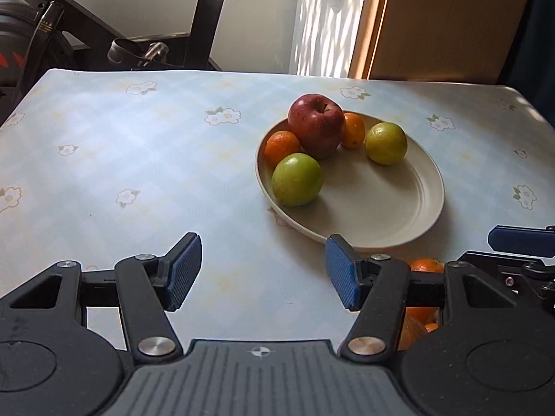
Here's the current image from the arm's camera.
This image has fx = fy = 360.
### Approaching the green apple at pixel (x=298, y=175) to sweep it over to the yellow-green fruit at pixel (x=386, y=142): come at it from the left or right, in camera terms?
Left

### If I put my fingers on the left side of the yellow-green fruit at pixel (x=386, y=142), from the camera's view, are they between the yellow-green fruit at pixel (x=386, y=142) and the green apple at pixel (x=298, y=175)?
Yes

